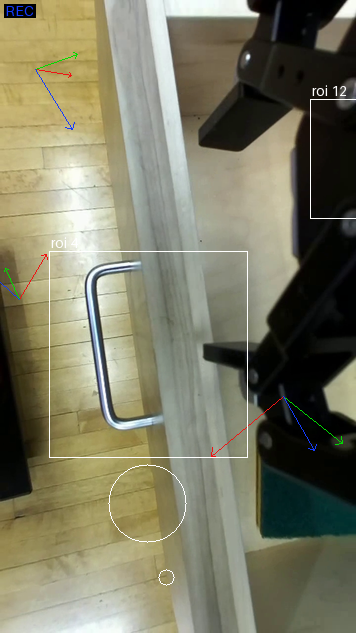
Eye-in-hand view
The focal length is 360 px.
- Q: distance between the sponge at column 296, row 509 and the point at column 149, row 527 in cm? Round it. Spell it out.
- seventy-five centimetres
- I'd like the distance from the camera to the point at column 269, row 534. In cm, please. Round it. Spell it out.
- twenty-eight centimetres
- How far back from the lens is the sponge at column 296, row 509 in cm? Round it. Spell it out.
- twenty-eight centimetres
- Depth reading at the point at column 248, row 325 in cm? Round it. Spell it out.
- twenty-nine centimetres
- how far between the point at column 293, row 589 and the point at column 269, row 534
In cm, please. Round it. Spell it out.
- four centimetres
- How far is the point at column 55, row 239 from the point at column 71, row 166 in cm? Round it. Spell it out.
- nineteen centimetres
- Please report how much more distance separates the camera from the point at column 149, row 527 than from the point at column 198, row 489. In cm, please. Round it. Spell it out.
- seventy-three centimetres
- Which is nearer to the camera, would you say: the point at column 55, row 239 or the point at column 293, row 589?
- the point at column 293, row 589
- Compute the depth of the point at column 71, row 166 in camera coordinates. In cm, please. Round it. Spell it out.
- ninety-three centimetres
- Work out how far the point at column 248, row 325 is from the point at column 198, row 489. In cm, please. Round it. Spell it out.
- fifteen centimetres
